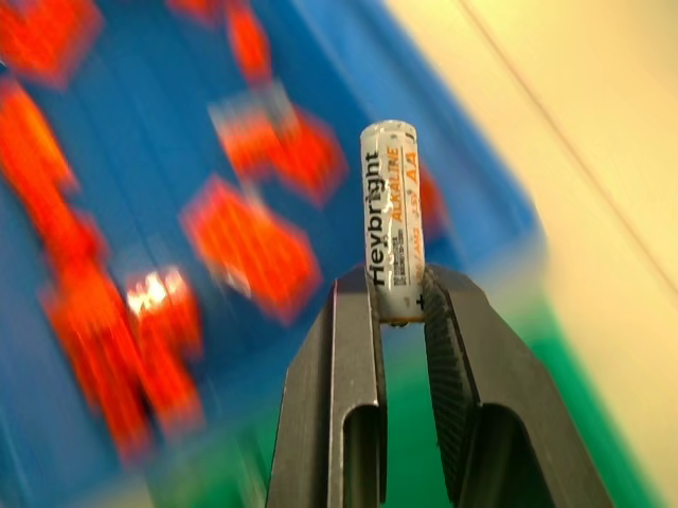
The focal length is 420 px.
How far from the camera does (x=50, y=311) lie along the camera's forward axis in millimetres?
205

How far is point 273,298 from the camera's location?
0.207 metres

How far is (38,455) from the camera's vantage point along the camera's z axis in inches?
7.22

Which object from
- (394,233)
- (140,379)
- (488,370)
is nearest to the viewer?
(488,370)

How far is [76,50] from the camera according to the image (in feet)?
0.841

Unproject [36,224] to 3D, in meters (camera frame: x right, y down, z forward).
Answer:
(-0.160, -0.016, 0.222)

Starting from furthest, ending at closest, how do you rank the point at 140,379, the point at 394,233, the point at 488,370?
the point at 140,379 > the point at 394,233 > the point at 488,370

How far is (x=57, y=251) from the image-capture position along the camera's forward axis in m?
0.218

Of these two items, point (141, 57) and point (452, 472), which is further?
point (141, 57)

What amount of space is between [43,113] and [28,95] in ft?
0.057

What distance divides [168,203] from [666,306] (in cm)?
25.8

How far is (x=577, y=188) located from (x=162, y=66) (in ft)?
0.815

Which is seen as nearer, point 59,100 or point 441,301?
point 441,301

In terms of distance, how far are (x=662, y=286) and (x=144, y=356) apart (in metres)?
0.255

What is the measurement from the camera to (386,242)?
9.6cm

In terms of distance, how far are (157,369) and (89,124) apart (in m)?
0.152

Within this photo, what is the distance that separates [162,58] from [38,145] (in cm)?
8.8

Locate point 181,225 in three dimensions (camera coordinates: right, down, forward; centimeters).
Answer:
(-8.1, -1.5, 22.2)

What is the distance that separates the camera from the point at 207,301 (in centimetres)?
20.8

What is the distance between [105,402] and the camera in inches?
7.60

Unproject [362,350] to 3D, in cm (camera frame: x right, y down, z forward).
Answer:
(0.5, 1.5, 6.6)

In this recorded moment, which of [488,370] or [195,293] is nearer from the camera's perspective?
[488,370]

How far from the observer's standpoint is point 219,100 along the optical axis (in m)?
0.242
